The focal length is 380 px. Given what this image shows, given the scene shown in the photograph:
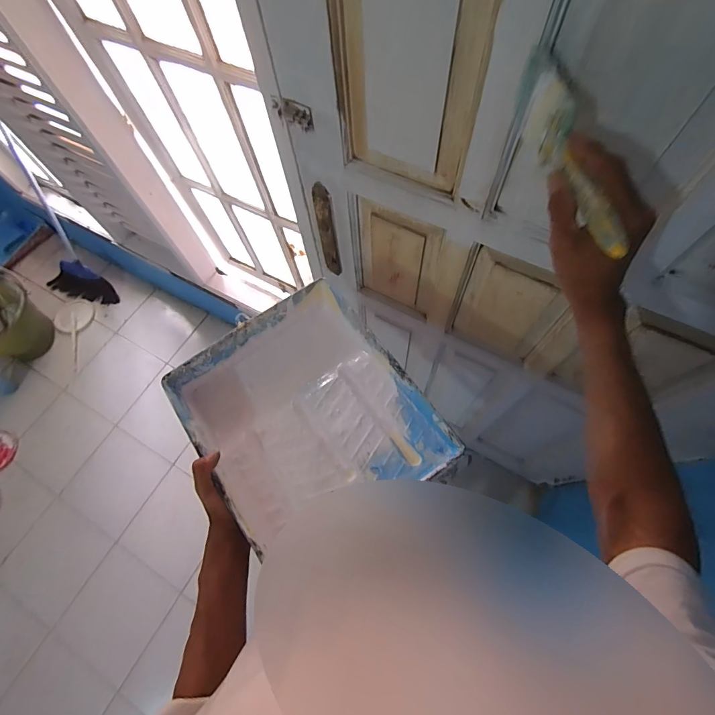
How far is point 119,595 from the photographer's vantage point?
141.6 cm

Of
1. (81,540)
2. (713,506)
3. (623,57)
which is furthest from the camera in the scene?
(81,540)

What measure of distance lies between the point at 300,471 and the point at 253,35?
57.2cm

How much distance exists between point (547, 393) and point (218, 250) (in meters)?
1.27

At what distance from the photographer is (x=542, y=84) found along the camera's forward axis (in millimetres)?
331

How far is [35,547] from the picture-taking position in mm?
1521

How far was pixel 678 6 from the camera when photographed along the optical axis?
0.28m

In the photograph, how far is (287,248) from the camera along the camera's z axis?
1.21 metres

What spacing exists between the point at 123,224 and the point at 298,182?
54.73 inches

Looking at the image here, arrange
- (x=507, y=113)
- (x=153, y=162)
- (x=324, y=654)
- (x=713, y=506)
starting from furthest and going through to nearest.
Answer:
1. (x=153, y=162)
2. (x=713, y=506)
3. (x=324, y=654)
4. (x=507, y=113)

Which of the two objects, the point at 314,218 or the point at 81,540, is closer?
the point at 314,218

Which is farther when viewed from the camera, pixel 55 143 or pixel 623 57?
pixel 55 143

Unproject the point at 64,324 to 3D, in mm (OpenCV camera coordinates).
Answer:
(-1474, -163, 1918)

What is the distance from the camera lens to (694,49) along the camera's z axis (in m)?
0.30

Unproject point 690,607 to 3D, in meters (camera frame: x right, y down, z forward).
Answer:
(0.225, 0.169, 0.258)

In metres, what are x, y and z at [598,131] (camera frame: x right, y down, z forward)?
(0.234, -0.219, 0.371)

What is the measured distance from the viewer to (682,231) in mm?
406

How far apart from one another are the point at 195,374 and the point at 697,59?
0.64 m

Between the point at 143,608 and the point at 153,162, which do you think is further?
the point at 143,608

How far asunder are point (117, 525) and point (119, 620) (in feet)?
1.15

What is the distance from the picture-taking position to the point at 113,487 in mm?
1629

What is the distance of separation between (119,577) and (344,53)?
1.77 metres

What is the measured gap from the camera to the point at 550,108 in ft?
1.07
